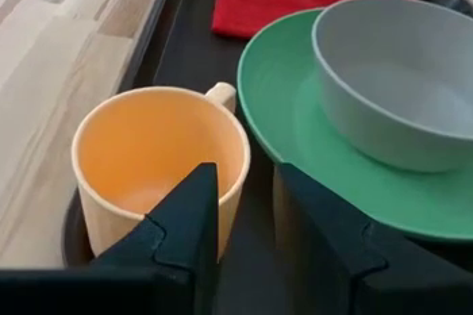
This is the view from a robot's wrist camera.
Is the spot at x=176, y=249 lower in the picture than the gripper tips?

Yes.

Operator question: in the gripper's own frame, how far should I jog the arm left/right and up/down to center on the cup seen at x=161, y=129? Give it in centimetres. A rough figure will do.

4 centimetres to the left / 4 centimetres down.

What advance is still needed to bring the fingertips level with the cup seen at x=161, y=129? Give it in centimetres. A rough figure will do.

14 centimetres.

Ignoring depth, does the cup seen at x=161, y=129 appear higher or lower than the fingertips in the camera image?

Higher.

